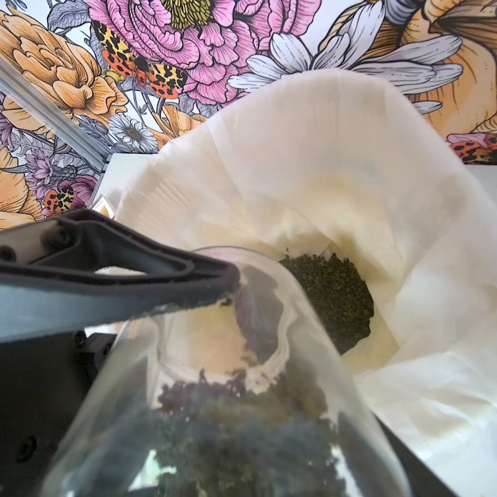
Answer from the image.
For alignment with the white bag at [319, 168], how should the TCP move across and up or down in its own frame? Tell me briefly.
Move 9.5 cm right and 3.9 cm up.

Determine the axial distance between the fingertips and the white bag at [319, 168]. Tell me briefly.
Approx. 22.6 cm.

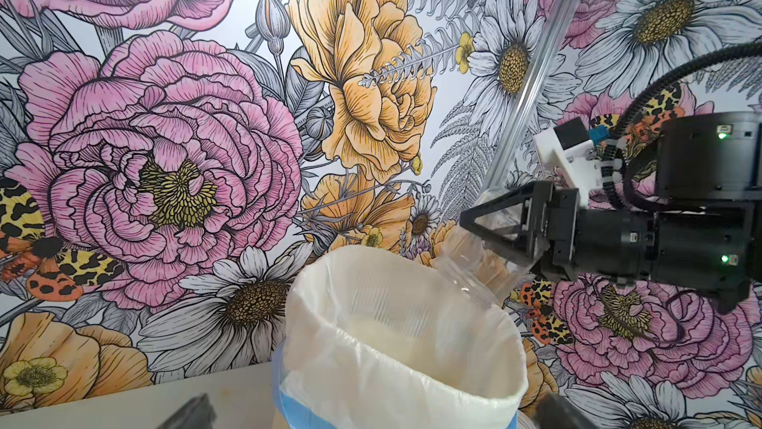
Determine the axial distance between the fingertips and the white bag at [417, 401]. Tell me briefly.
Approx. 11.5 cm.

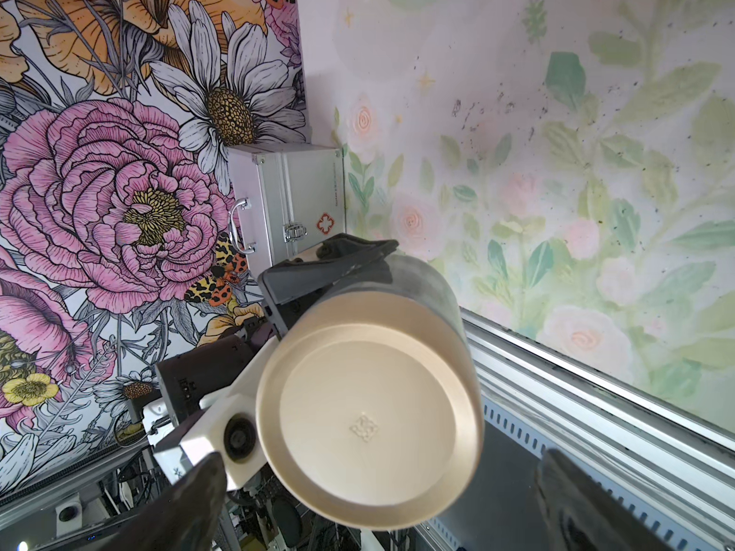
Determine the axial distance between the fingertips and the tan disc lid at [370, 422]. Tell me briefly.
Approx. 1.2 cm.

